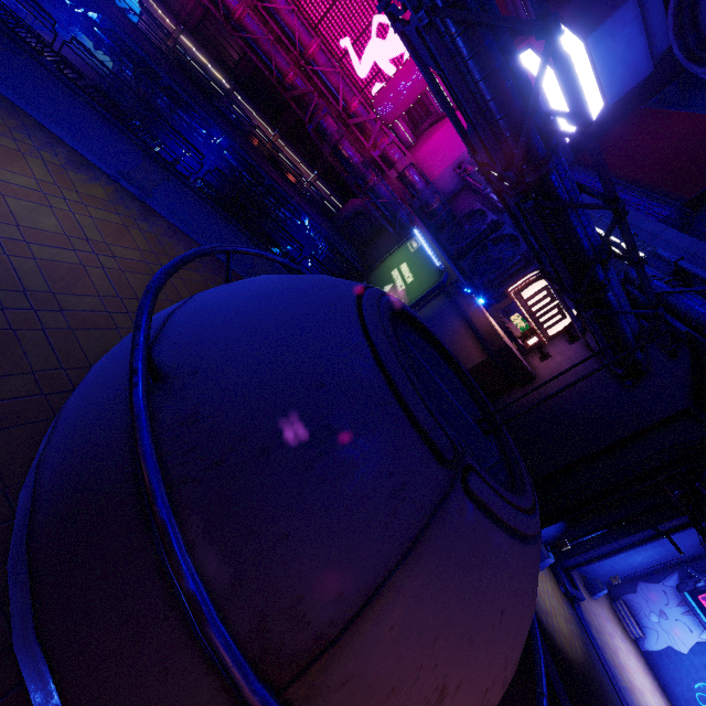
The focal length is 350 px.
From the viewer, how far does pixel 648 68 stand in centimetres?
2925

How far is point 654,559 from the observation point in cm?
2450

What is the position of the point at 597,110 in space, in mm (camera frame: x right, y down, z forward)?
(21771, -21575, 31453)

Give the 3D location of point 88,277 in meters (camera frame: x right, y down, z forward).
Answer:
(-5.89, -1.69, 7.88)

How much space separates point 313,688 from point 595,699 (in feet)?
64.4

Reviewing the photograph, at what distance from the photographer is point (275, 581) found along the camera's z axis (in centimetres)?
271

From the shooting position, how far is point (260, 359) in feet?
11.5

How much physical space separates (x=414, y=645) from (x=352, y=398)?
2.09 meters

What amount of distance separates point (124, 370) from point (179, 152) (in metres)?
39.2

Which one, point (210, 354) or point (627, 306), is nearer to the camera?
point (210, 354)

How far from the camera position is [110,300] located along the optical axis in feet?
26.1

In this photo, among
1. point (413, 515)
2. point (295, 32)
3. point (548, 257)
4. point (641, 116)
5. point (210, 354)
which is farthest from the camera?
point (641, 116)

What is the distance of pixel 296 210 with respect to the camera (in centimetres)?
2659

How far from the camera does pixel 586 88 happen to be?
30.1 metres

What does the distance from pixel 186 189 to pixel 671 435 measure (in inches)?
835

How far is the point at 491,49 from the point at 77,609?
10.9 metres

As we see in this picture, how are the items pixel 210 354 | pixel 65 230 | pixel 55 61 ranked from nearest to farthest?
pixel 210 354 < pixel 65 230 < pixel 55 61

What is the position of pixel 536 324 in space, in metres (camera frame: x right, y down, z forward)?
(8.58, -1.31, 16.48)

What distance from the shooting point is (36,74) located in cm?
1113

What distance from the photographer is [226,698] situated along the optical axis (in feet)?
8.63

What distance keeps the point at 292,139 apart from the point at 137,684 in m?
40.3

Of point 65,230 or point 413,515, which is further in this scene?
point 65,230

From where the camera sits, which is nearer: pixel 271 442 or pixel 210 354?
pixel 271 442
